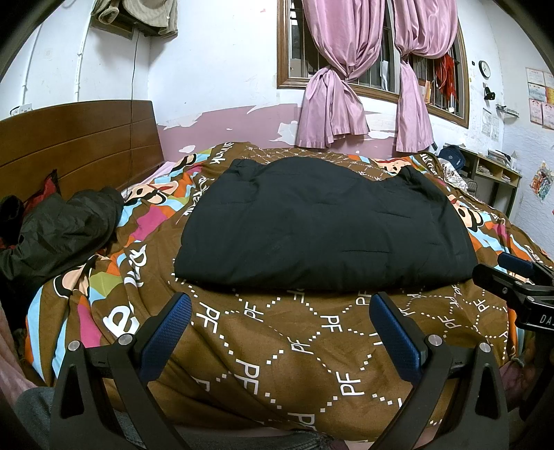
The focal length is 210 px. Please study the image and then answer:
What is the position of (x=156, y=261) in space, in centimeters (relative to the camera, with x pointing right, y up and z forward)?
(-19.5, -4.5, 29.9)

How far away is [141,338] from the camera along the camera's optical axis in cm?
6.5

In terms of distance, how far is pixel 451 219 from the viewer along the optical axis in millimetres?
308

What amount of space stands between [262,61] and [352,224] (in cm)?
135.2

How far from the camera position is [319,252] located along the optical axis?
0.234 m

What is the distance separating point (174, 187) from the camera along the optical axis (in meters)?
0.752

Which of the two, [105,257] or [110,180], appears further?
[110,180]

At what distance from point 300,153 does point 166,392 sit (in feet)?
4.042

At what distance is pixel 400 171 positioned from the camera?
449 mm

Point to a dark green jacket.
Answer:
(62, 228)

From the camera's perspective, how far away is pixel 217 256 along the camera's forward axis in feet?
0.748

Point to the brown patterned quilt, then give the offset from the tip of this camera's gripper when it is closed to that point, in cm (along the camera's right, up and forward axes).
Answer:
[294, 346], offset (1.8, -8.5, 7.3)

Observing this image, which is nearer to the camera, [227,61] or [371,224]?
[371,224]

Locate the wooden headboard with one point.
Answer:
[76,145]

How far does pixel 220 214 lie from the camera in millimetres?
254

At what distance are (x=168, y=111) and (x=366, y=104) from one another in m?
1.356

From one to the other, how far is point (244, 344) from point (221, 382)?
48 mm

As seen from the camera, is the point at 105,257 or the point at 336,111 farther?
the point at 336,111

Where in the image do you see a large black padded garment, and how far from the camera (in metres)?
(322, 222), 0.249 metres

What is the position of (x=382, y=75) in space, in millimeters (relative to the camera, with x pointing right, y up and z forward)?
(788, 1191, 1122)

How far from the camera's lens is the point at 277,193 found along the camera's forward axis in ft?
0.890
